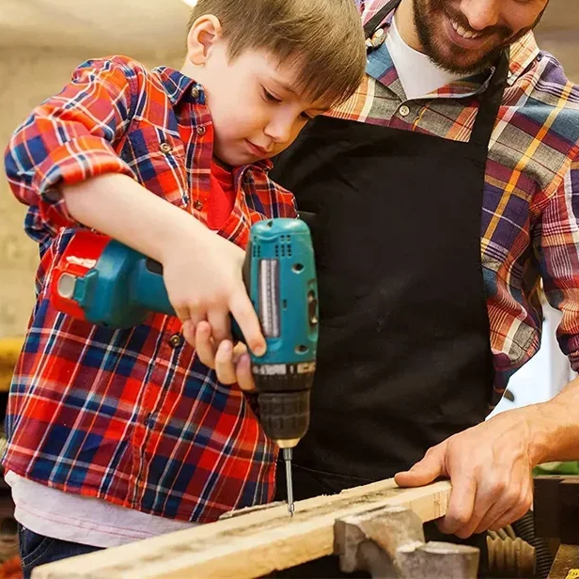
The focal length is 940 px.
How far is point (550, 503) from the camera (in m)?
1.816
